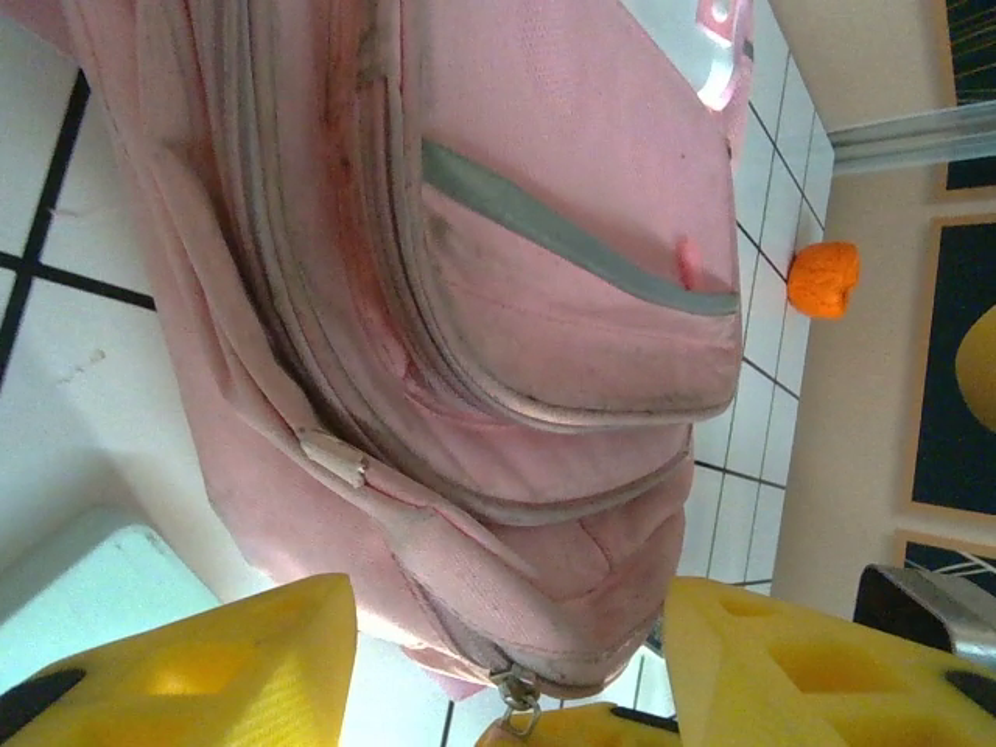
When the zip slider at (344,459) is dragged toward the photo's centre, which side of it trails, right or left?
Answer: Left
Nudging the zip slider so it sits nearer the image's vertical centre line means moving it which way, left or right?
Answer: Right
